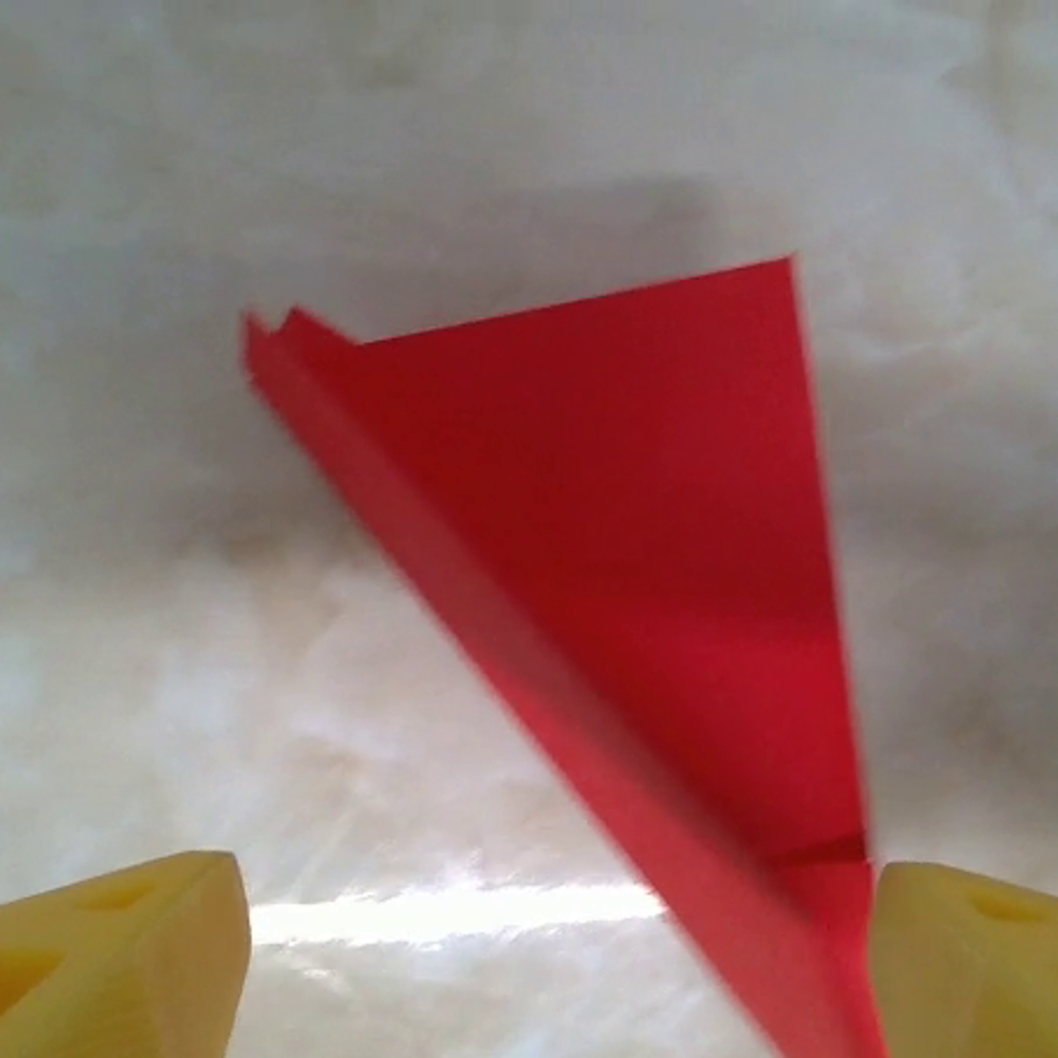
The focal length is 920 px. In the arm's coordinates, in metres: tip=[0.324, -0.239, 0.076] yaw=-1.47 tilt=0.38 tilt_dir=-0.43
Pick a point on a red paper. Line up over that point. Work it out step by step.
Red paper: at (586, 476)
Spot straight below the gripper: (486, 722)
Error right in the image ~ 0.015 m
Error up in the image ~ 0.042 m
Image right, in the arm's axes = (cos(yaw), sin(yaw)) = (cos(-1.47), sin(-1.47)) = (0.101, -0.995)
Image up, in the arm's axes = (-sin(yaw), cos(yaw)) = (0.995, 0.101)
Move = error right * image right + error up * image up = 0.015 * (0.101, -0.995) + 0.042 * (0.995, 0.101) = (0.043, -0.011) m
Target = tip + move = (0.324, -0.239) + (0.043, -0.011) = (0.367, -0.250) m
Length of the move = sqrt(0.043**2 + (-0.011)**2) = 0.044 m
Lined up before the move (within 0.02 m)? 0.044 >= 0.02, so no
